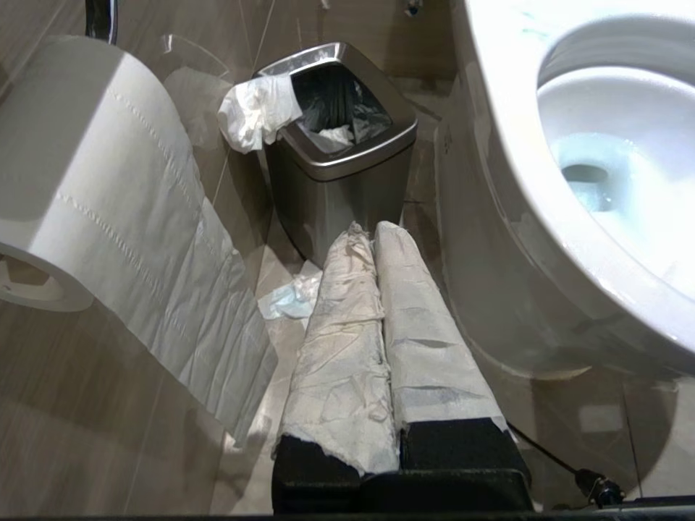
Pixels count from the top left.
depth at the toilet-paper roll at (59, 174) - 172 mm
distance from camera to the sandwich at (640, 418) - no sandwich in this image
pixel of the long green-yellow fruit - not visible
